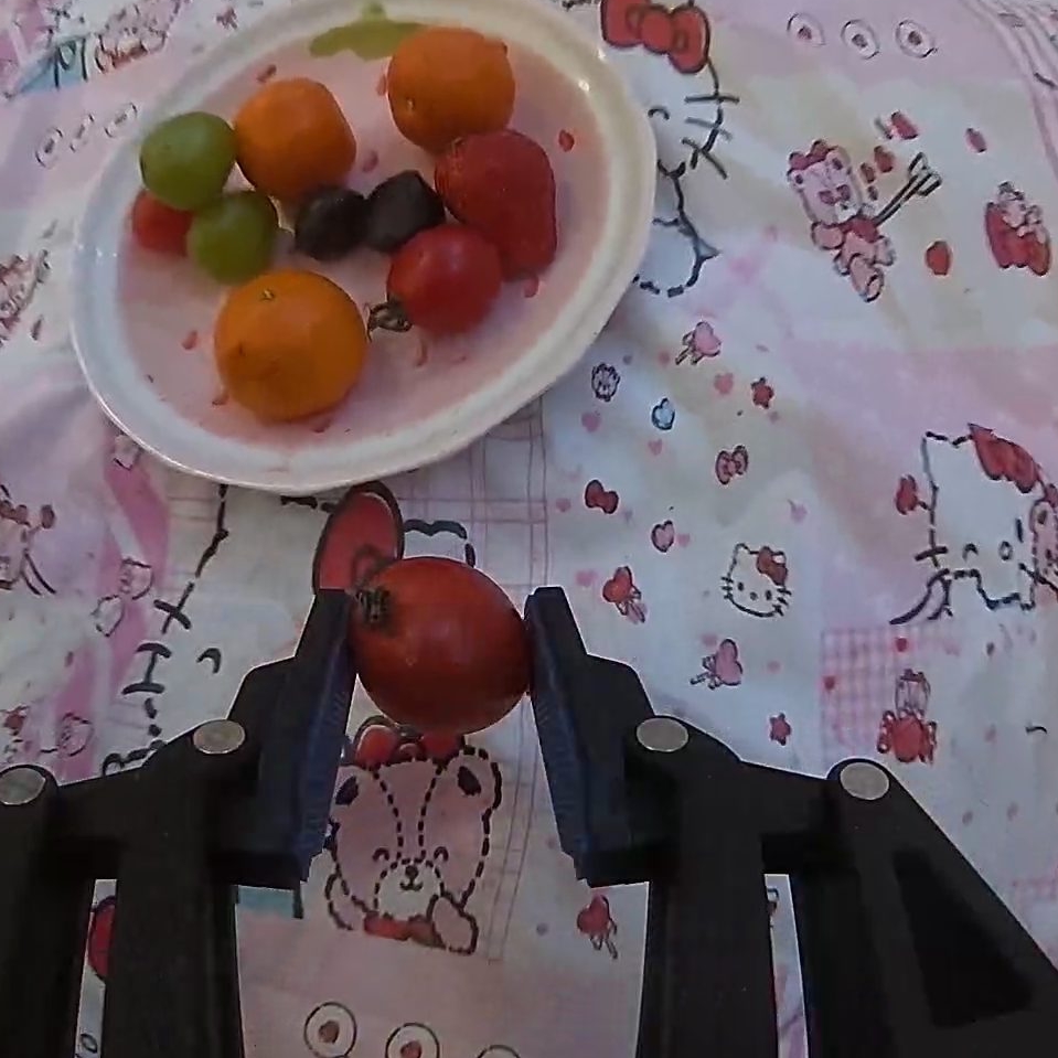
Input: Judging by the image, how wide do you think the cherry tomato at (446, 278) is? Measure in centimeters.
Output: Close to 3.1 centimeters.
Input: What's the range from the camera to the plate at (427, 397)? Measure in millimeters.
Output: It's roughly 190 millimeters from the lens.
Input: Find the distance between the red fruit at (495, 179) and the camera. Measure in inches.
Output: Roughly 7.4 inches from the viewpoint.
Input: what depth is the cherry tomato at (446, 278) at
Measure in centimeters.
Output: About 18.5 centimeters from the camera.
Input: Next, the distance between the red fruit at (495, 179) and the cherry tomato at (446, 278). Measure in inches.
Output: My estimate is 1.3 inches.
